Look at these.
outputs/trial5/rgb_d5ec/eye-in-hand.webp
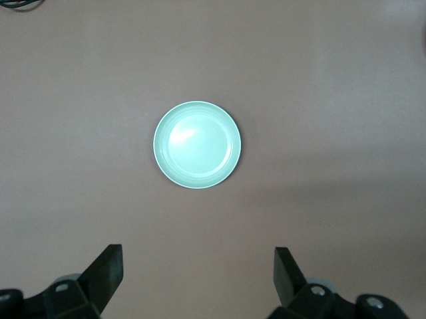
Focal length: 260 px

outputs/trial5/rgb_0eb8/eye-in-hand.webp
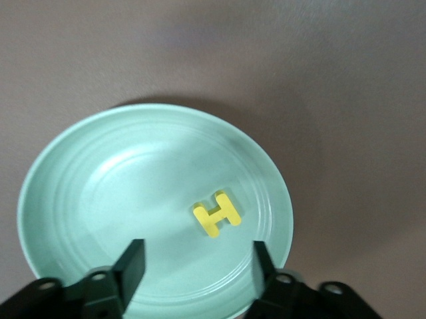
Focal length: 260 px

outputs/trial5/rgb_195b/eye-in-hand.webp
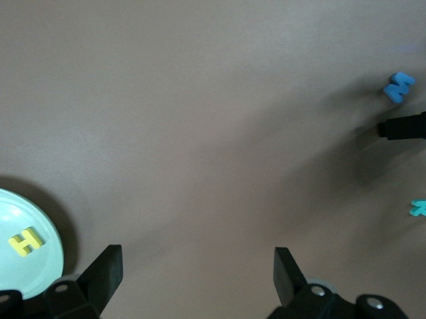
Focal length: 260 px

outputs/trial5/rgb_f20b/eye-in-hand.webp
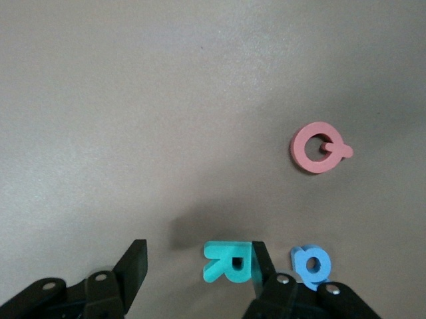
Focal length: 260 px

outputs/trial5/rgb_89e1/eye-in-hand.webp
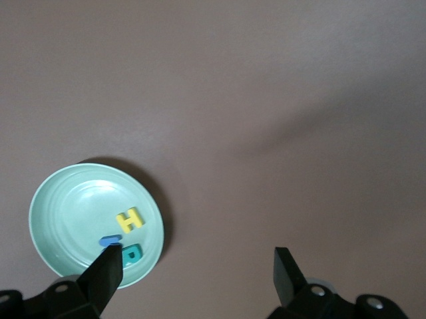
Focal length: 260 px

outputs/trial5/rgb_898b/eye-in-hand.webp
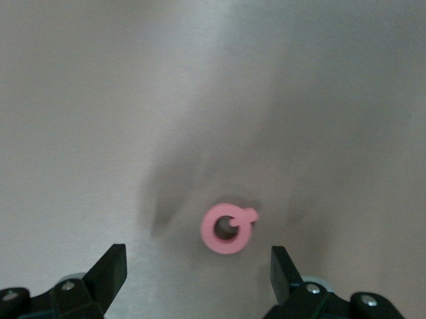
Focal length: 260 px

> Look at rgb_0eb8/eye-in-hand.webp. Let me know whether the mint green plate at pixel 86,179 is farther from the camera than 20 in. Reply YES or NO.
NO.
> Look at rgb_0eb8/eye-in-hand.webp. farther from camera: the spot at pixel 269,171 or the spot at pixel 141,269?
The spot at pixel 269,171.
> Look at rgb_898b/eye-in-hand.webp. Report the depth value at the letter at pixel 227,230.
6.9 in.
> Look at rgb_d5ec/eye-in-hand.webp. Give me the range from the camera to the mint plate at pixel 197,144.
24.0 in.
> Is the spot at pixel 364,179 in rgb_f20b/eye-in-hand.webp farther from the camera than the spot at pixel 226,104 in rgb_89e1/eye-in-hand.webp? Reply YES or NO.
NO.
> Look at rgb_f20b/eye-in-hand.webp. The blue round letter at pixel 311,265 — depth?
6.9 in.
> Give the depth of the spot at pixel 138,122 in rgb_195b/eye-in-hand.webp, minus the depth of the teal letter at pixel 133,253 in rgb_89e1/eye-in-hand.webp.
-2.2 in.
